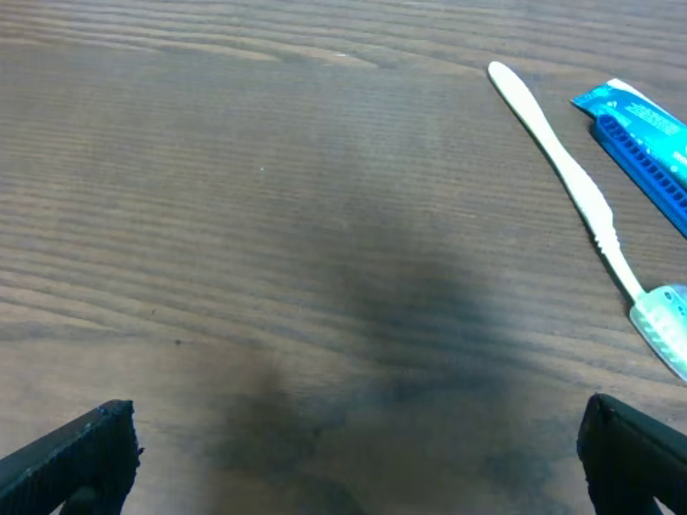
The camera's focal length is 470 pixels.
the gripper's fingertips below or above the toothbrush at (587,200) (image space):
below
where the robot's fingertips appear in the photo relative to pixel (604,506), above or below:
above
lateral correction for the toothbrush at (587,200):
right
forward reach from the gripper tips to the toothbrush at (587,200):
5.5 inches
